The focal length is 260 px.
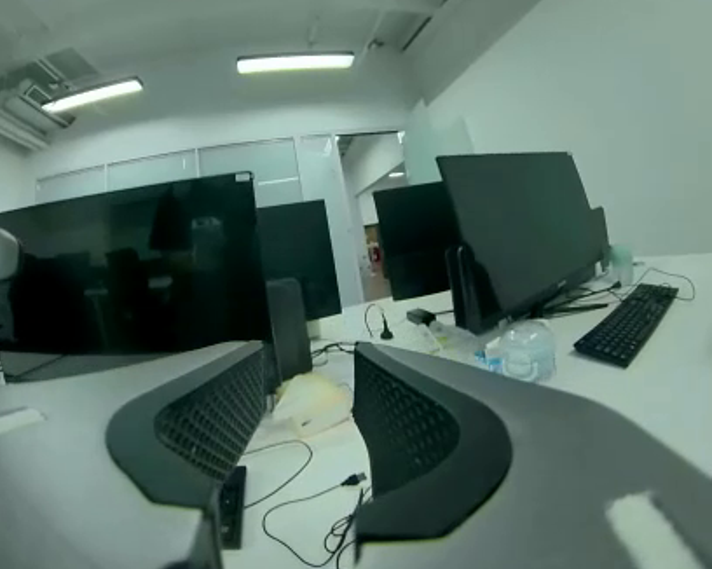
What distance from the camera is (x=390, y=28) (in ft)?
7.65

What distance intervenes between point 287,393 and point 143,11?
10.314 feet

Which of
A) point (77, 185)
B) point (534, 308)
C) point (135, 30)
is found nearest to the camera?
point (534, 308)

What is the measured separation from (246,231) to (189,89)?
3.26 meters

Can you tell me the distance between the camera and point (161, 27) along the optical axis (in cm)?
139.4

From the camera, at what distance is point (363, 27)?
221.8cm

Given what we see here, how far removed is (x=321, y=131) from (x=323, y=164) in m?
0.42

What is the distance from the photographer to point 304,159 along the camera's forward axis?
8.845 feet

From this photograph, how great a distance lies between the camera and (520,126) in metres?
1.78

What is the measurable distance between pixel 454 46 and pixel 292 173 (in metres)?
2.30

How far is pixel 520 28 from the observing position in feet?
4.38

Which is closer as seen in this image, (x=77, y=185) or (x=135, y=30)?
(x=135, y=30)

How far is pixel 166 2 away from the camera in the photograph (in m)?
1.09

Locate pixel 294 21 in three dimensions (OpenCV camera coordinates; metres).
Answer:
(-0.579, -2.856, 1.930)

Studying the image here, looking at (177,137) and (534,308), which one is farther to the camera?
(177,137)

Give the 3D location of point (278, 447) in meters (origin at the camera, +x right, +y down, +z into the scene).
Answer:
(-0.115, 0.272, 0.407)

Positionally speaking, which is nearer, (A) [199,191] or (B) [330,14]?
(A) [199,191]

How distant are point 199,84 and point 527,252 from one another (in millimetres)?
3504

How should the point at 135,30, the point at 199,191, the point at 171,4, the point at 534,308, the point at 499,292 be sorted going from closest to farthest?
the point at 199,191
the point at 499,292
the point at 534,308
the point at 171,4
the point at 135,30

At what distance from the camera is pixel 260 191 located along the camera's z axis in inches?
103.14

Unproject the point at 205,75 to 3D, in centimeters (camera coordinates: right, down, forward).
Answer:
(-174.9, -241.8, 213.6)

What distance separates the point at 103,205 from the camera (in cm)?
29.3

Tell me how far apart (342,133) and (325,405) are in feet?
10.02
